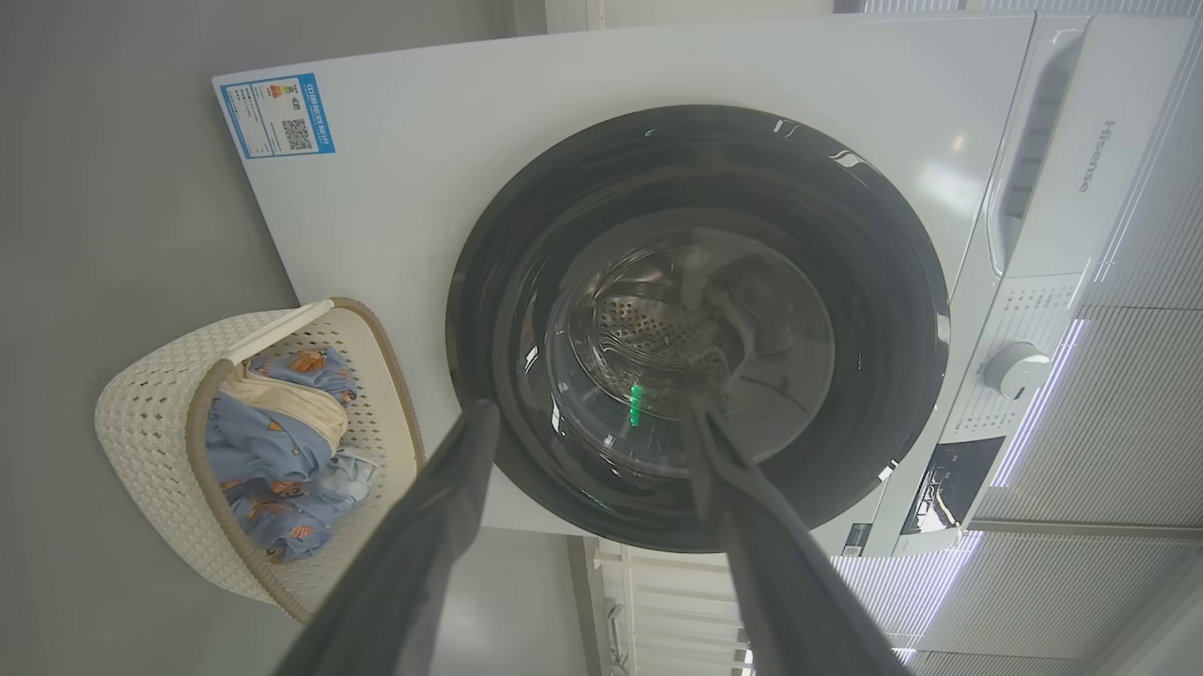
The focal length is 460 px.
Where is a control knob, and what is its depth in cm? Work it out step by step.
Position in the image: (1015, 369)
Edge pixels: (1000, 393), (1035, 346)
Apparent span = sqrt((1035 - 1000)**2 + (393 - 346)**2) = 59 px
True span ~ 5.3 cm
Depth = focal length * true span / apparent span = 460 * 5.3 / 59 = 41.3 cm
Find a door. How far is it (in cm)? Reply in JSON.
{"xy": [874, 283], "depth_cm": 39.4}
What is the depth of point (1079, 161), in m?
0.349
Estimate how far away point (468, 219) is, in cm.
44.2
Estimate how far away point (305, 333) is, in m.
0.477
